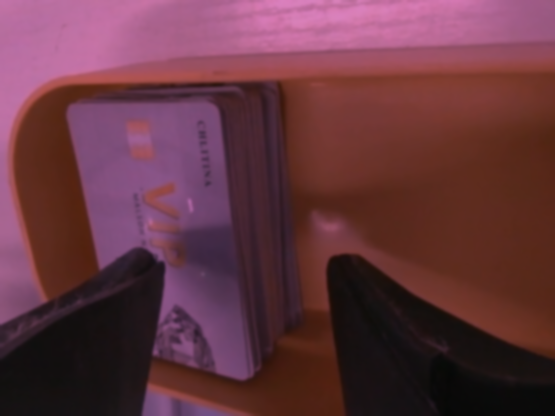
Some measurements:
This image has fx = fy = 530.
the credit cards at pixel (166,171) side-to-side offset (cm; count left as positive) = 2.2
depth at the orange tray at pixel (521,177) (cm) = 13.7
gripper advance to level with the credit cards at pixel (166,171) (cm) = 2.0
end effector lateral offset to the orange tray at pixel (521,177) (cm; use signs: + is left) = -7.3
